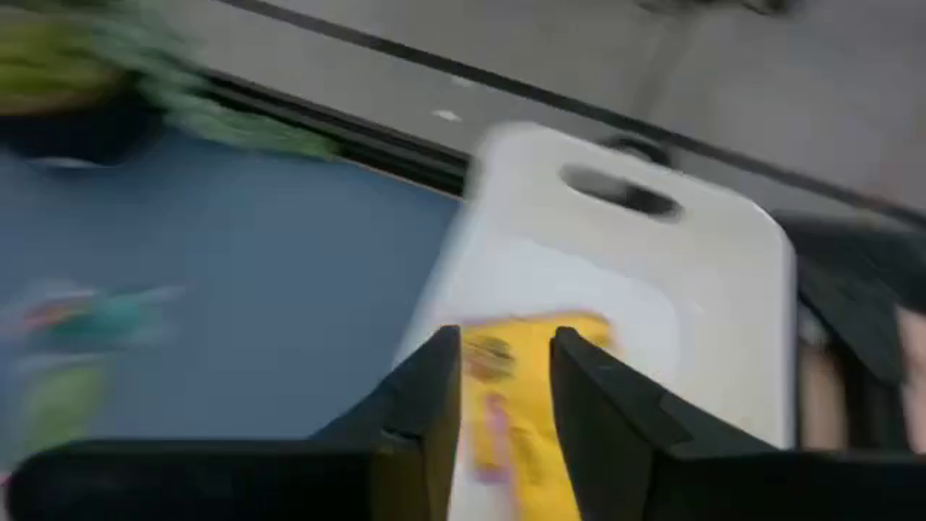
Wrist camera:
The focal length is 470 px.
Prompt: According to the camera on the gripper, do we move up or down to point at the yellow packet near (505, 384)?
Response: down

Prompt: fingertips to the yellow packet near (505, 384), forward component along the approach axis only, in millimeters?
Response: 90 mm

